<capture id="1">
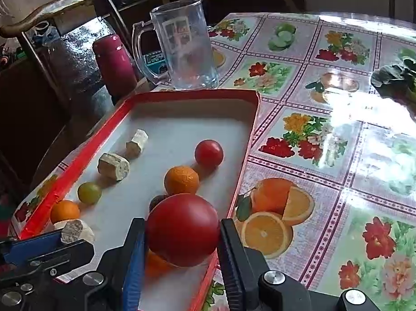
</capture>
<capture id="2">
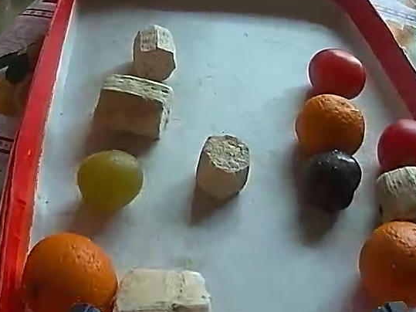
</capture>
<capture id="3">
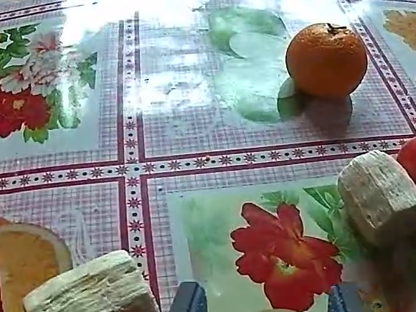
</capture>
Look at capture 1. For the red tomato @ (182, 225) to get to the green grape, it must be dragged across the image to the left.
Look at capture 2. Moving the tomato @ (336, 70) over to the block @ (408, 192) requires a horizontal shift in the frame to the right.
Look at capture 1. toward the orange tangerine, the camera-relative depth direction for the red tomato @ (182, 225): farther
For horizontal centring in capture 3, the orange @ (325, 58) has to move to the left.
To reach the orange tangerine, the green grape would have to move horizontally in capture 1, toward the right.
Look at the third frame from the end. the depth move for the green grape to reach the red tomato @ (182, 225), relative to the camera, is closer
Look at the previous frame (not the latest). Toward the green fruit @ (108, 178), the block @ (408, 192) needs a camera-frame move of 127 mm to the left, 6 mm up and 9 mm back.
